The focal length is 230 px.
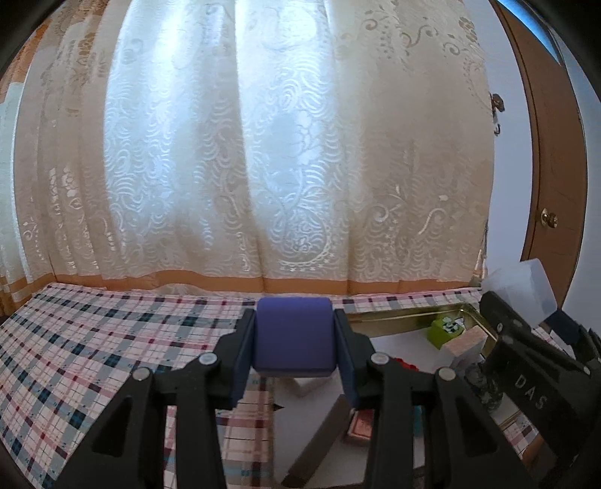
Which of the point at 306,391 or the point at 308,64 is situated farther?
the point at 308,64

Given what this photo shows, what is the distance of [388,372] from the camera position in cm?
6.7

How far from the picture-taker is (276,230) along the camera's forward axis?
360 mm

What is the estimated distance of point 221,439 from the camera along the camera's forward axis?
0.15 m

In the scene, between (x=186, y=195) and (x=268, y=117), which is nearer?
(x=268, y=117)

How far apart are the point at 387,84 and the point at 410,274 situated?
0.34 metres

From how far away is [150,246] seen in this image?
37.2 cm

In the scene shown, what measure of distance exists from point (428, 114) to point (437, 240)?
0.22 m

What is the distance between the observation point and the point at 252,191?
33.7cm

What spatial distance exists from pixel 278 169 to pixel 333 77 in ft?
0.55

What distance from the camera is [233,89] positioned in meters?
0.26

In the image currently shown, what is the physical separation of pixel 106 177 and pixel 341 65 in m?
0.44

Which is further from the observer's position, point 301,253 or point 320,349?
point 301,253

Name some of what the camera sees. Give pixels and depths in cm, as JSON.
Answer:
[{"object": "gold tray", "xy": [406, 320], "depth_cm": 28.0}, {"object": "purple block", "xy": [294, 336], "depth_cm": 10.2}]

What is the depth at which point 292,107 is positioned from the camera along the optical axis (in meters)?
0.28

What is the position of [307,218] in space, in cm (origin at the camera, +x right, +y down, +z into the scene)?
(2.1, -5.9, 34.6)

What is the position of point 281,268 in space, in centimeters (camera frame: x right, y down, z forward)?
(-2.1, 1.8, 38.9)

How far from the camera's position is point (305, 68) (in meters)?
0.24
